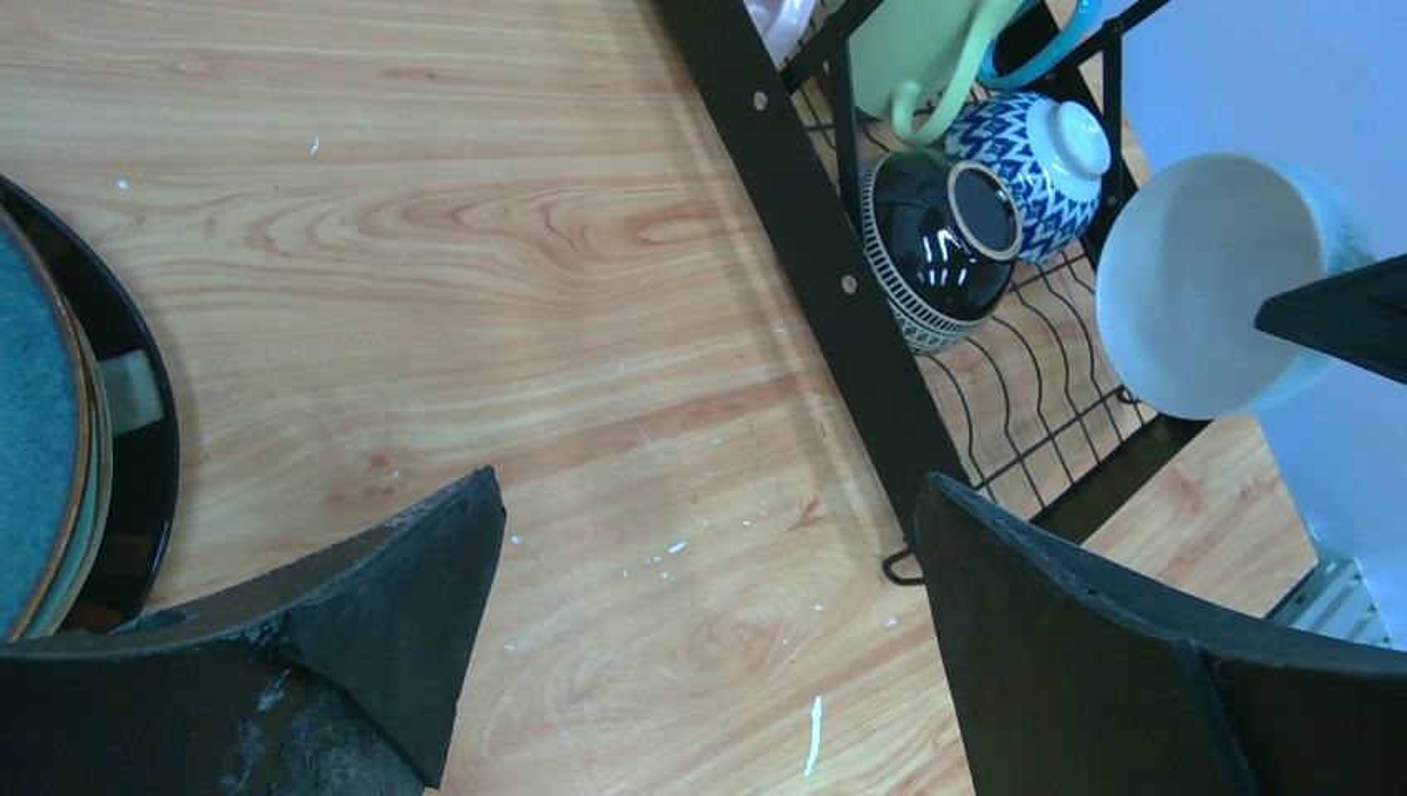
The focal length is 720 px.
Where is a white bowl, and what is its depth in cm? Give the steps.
Position in the image: (1233, 231)
Edge pixels: (1169, 413), (1276, 166)
Size in the image = sqrt((1276 - 1169)^2 + (413 - 166)^2) = 269 px
Real size: about 10.7 cm
Depth = focal length * real size / size in the image = 720 * 10.7 / 269 = 28.6 cm
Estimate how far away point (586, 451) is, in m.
0.304
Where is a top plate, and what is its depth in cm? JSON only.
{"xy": [42, 377], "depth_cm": 17.8}
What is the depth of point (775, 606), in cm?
33.0
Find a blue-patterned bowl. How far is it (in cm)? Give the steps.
Position in the image: (1032, 136)
Edge pixels: (994, 96), (1085, 228)
Size in the image = sqrt((1085 - 994)^2 + (228 - 96)^2) = 160 px
Real size: about 10.1 cm
Depth = focal length * real size / size in the image = 720 * 10.1 / 160 = 45.5 cm
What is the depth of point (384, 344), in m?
0.275
